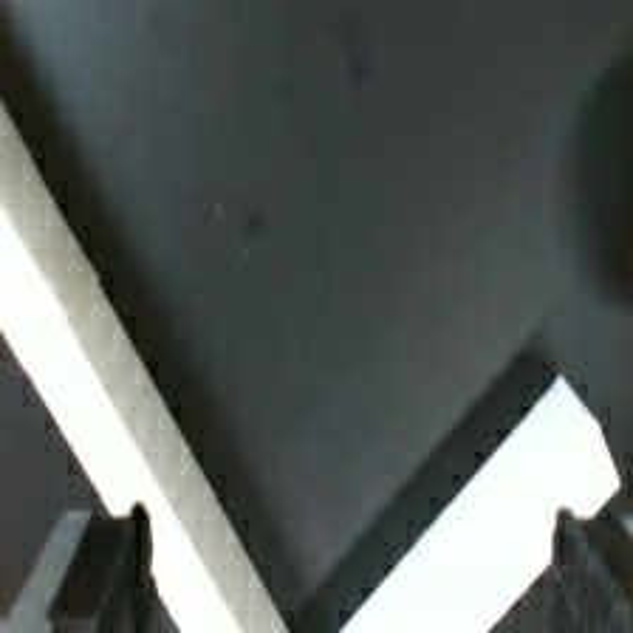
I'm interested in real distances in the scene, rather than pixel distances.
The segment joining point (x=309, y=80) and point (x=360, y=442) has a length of 9.8 centimeters.
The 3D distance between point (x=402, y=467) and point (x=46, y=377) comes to 15.7 centimeters.
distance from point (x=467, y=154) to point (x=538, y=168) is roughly 3.1 centimeters
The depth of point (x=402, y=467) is 22.0 centimeters.
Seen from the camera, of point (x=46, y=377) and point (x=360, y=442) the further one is point (x=360, y=442).
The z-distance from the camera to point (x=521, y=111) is 19.2 centimeters.
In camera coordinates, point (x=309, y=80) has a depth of 18.8 centimeters.
